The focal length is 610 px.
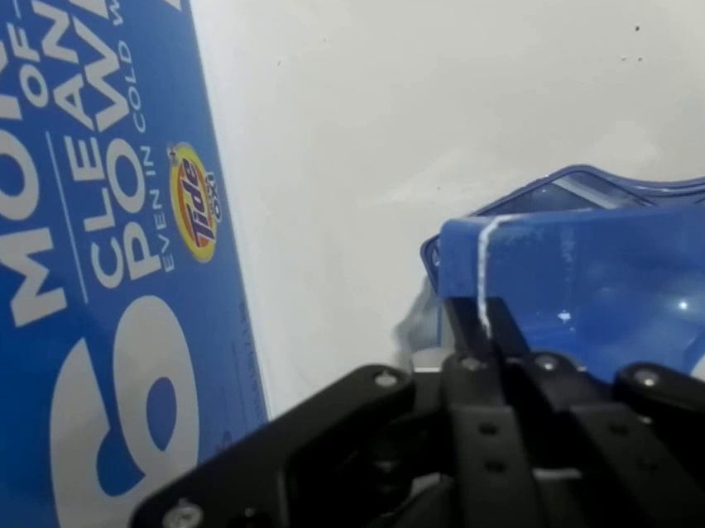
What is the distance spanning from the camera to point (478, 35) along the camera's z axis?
270 mm

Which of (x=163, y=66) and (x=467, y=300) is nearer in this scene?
(x=467, y=300)

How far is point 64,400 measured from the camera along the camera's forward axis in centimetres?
14.9

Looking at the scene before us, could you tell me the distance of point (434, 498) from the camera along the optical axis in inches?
3.58

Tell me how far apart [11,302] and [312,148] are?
0.572ft

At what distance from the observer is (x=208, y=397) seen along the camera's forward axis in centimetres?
23.4

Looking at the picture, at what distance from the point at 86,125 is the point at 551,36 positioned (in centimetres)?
19.7

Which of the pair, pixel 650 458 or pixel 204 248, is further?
pixel 204 248

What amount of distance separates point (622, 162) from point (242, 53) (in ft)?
0.59

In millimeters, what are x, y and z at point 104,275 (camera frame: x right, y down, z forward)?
(-70, 3, 173)

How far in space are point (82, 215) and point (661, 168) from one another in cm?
23.7

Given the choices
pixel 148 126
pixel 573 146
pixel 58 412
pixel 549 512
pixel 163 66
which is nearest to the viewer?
pixel 549 512

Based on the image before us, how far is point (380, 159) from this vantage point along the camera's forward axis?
28.5 cm

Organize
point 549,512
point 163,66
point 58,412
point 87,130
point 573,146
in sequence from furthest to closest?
point 573,146, point 163,66, point 87,130, point 58,412, point 549,512

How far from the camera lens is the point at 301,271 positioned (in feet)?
0.97

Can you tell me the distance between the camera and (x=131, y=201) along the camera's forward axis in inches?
7.68

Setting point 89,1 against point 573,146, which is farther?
point 573,146

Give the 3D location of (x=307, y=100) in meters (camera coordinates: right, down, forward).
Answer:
(-0.021, -0.077, 0.285)

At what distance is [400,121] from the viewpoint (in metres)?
0.28

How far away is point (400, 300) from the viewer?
0.29 metres

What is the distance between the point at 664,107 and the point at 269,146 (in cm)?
18.0

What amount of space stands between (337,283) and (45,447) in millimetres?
171

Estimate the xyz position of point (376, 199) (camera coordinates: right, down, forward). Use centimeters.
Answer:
(1.2, -3.1, 28.8)
